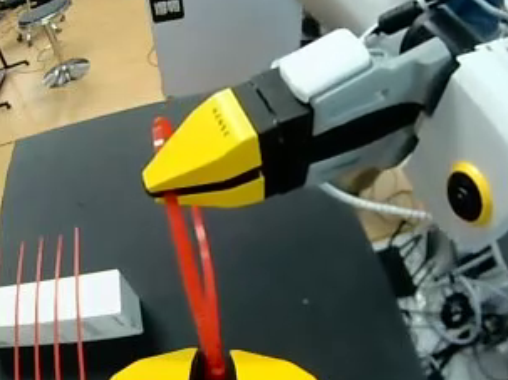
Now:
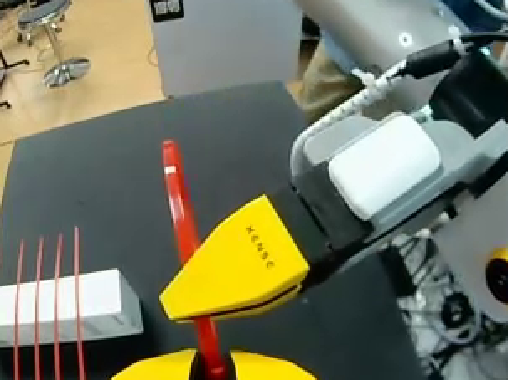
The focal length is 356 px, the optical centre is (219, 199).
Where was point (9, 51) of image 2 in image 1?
[9, 51]
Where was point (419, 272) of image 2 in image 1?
[420, 272]
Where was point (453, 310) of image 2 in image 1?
[453, 310]
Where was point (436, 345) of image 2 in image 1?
[436, 345]
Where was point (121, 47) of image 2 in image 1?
[121, 48]
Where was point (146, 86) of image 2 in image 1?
[146, 86]
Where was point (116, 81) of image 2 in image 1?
[116, 81]
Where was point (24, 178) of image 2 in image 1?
[24, 178]
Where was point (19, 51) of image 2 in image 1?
[19, 51]
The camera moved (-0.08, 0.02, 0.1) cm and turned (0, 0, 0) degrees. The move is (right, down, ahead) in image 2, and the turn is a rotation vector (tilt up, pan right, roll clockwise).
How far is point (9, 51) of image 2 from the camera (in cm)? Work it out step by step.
Same point in image 1: (9, 51)
Lens distortion: too large to triangulate
Depth ≈ 280.1 cm
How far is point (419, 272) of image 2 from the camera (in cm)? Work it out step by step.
Same point in image 1: (420, 272)
Lens distortion: too large to triangulate
Depth ≈ 113.8 cm
